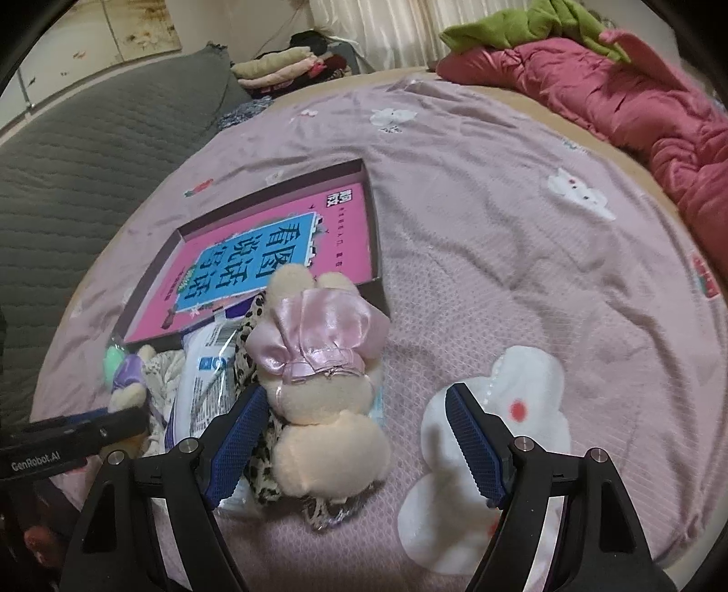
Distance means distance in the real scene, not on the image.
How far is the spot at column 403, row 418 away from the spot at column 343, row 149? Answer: Approx. 385 millimeters
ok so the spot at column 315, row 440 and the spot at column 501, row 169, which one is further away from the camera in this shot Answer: The spot at column 501, row 169
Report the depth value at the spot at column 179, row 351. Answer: Approx. 178 millimeters
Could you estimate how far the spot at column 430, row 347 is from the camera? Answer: Approx. 159 millimeters
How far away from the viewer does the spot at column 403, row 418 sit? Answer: Approx. 146 millimeters
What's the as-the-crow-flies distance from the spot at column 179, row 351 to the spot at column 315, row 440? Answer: Approx. 144 millimeters
